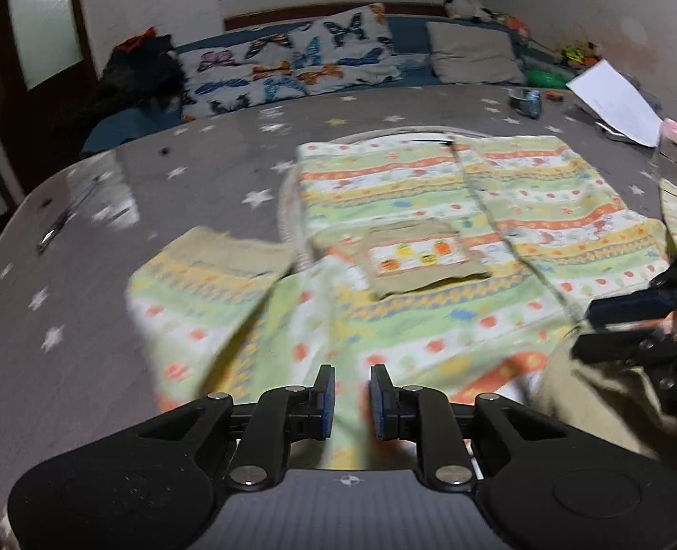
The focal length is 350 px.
### the camera and the butterfly-print pillow at (298, 64) more than 83cm apart?
yes

### Can you tell how far the grey star-patterned table at (66, 311) is from the camera? Give it in cm.
about 22.5cm

### How far away does the beige chest pocket at (421, 259) sit from the point where this was shot? Give it in cm.
about 23.6cm

### Say the depth of the beige cushion at (477, 55). Give it in cm.
about 170.9cm

### distance camera the point at (146, 261)
Give it in cm.
about 25.7cm

